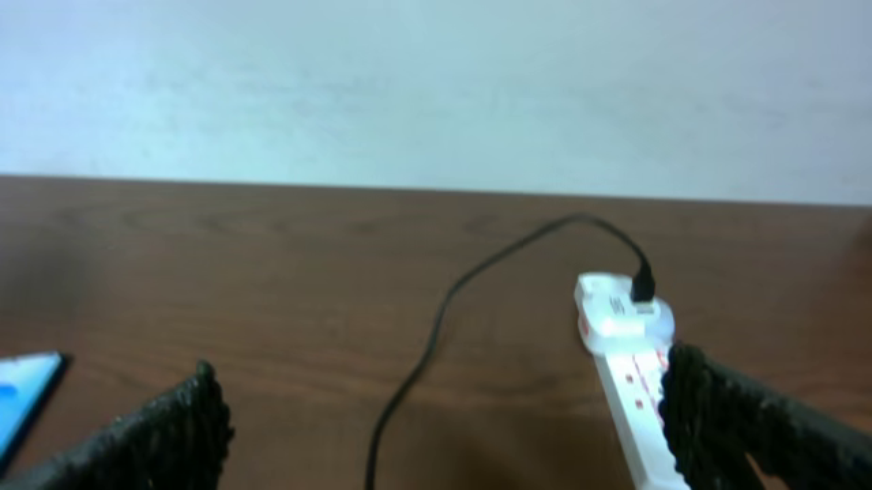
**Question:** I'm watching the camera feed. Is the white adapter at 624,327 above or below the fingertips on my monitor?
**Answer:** The white adapter at 624,327 appears above the fingertips in the frame.

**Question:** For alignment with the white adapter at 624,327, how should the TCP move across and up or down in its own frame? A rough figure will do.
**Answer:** Move 15 centimeters to the right and 13 centimeters down.

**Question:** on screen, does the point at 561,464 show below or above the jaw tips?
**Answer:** The point at 561,464 appears below the jaw tips in the camera image.

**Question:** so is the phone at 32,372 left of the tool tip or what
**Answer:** Yes.

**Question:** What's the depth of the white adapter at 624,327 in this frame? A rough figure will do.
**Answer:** The white adapter at 624,327 sits about 34 centimeters away.

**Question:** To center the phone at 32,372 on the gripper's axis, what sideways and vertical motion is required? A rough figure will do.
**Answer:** The in-plane displacement from the gripper axis to the phone at 32,372 amounts to 33 centimeters to the left and 17 centimeters down.

